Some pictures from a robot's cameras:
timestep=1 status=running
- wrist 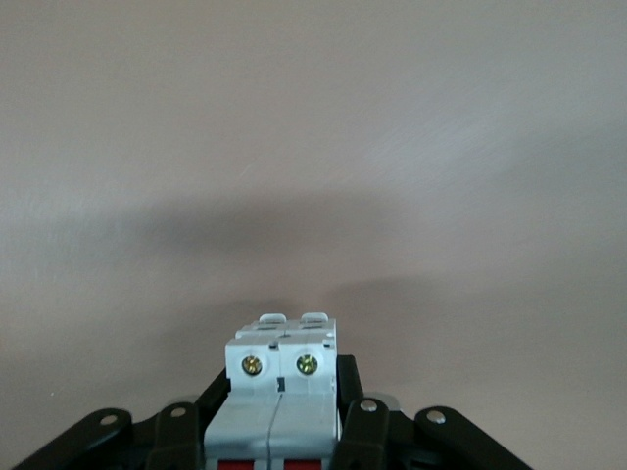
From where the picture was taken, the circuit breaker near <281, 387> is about 0.126 m away.
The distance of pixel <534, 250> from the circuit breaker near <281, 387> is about 0.146 m.
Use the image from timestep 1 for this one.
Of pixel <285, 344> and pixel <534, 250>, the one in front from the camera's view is pixel <285, 344>.
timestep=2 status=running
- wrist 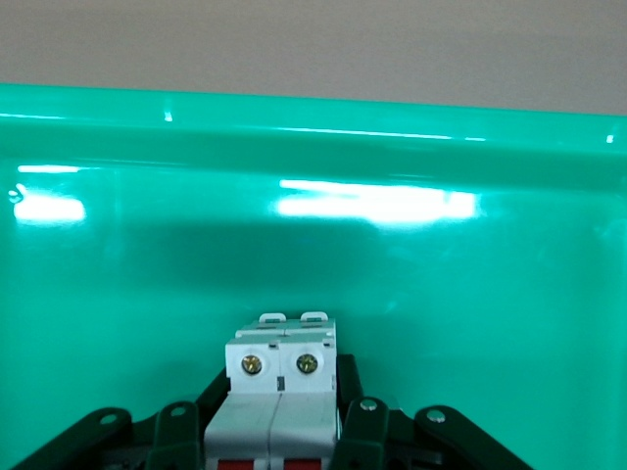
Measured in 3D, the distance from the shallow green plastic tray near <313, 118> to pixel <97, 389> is 0.151 m.
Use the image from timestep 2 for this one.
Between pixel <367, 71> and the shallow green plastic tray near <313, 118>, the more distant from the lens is pixel <367, 71>.
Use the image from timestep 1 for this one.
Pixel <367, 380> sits 0.206 m from the camera.
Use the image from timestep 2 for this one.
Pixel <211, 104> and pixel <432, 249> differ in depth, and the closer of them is pixel <211, 104>.
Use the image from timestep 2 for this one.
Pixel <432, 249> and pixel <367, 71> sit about 0.082 m from each other.
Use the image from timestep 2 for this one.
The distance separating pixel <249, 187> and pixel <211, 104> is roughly 0.041 m.
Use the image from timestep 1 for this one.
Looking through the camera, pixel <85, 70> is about 0.194 m away.
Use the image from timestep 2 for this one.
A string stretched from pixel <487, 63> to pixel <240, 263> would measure 0.138 m.
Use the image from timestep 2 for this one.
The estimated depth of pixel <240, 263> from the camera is 0.166 m.
